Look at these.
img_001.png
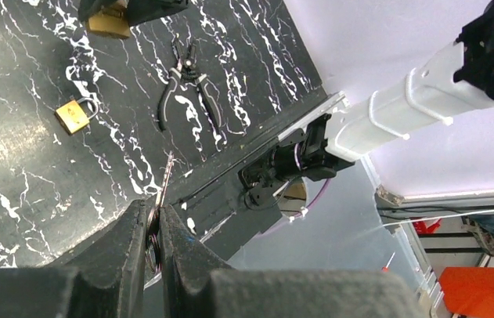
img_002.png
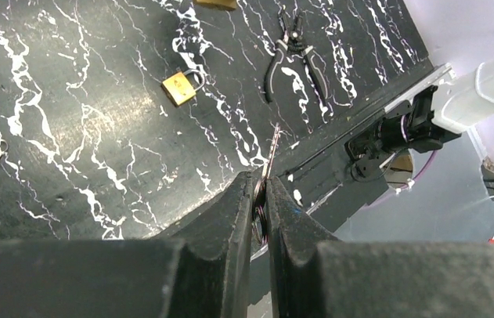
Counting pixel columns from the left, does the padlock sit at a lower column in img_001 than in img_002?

Yes

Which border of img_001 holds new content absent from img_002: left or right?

Right

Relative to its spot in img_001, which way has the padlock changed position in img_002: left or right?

Right

